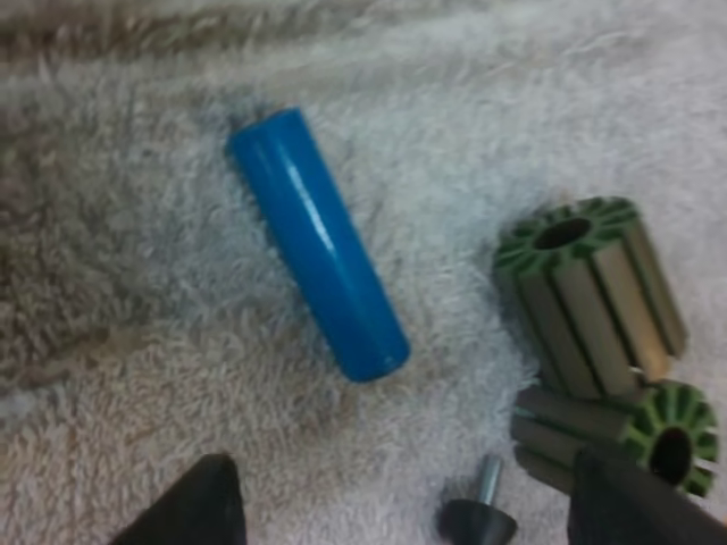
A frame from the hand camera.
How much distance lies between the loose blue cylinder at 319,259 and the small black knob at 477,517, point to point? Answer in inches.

3.3

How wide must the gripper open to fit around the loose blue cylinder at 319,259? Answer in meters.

0.017

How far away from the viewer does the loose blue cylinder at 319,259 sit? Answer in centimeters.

15.5

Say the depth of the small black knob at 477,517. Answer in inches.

7.3

